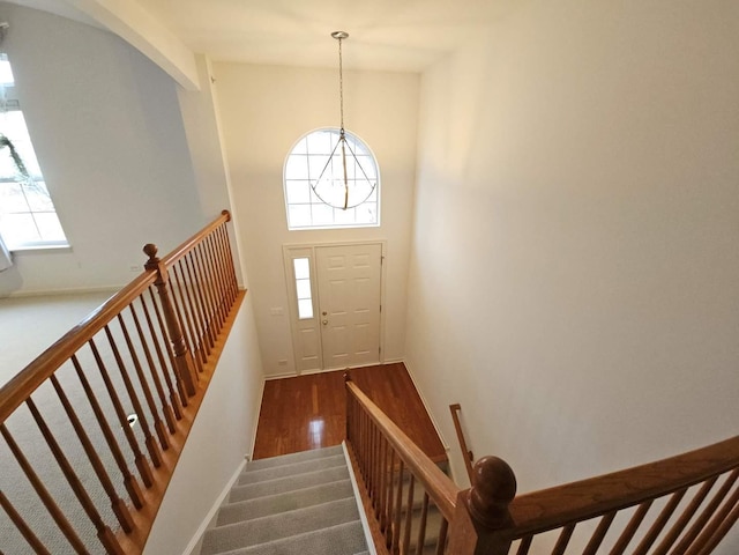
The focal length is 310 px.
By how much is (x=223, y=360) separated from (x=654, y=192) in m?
2.97

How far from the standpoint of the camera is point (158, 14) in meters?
2.12

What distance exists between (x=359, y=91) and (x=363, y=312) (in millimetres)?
2864

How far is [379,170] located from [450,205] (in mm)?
1208

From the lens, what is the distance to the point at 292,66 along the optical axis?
10.7 ft

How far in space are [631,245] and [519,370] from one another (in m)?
1.12

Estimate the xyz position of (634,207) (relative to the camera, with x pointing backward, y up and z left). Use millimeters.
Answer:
(-1299, 297, -1125)

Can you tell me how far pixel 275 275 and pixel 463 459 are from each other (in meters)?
3.00

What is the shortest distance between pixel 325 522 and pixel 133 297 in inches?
72.8

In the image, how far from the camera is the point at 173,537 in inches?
61.7

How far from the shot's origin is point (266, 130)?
3422mm

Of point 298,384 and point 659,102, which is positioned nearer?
point 659,102

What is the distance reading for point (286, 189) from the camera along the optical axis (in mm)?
3807

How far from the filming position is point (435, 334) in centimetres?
366

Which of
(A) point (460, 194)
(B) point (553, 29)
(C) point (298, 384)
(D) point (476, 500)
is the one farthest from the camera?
(C) point (298, 384)

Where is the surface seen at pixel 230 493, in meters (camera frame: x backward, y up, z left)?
(-2.55, -1.79, 1.16)

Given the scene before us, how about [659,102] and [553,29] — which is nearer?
[659,102]

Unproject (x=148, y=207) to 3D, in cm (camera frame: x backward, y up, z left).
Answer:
(-369, 84, 267)

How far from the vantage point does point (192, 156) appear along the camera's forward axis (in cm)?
315

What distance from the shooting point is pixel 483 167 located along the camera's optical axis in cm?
245

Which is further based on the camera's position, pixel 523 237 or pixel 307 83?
pixel 307 83

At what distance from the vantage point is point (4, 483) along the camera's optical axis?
1.58m

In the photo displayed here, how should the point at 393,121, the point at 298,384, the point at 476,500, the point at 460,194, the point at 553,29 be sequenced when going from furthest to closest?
1. the point at 298,384
2. the point at 393,121
3. the point at 460,194
4. the point at 553,29
5. the point at 476,500
